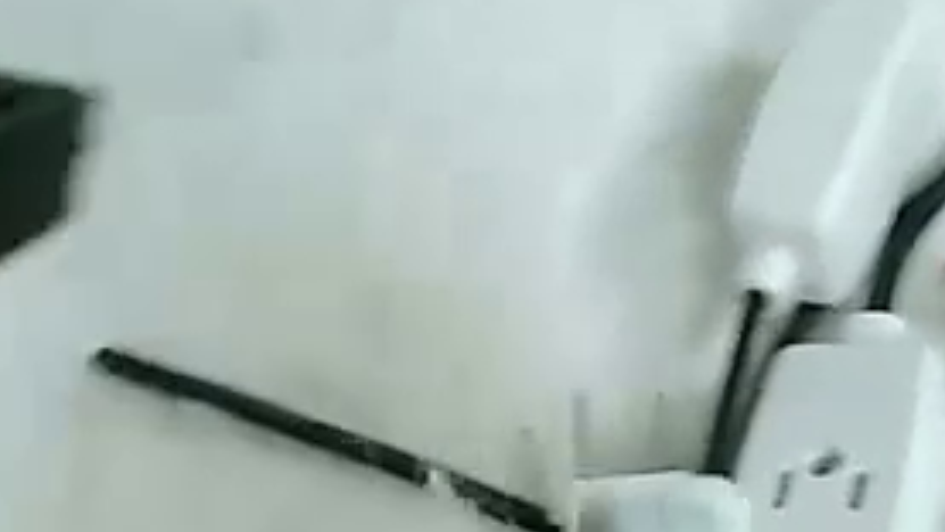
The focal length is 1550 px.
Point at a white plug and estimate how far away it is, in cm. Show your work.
Location: (817, 189)
Edge pixels: (757, 112), (901, 167)
Span in pixels = √((901 − 757)² + (167 − 112)²) = 154 px
Real span ≈ 2.8 cm
Distance from the camera = focal length × real span / span in pixels = 1550 × 2.8 / 154 = 28.2 cm
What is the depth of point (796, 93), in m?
0.279
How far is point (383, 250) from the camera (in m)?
0.273
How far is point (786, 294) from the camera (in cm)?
26.8
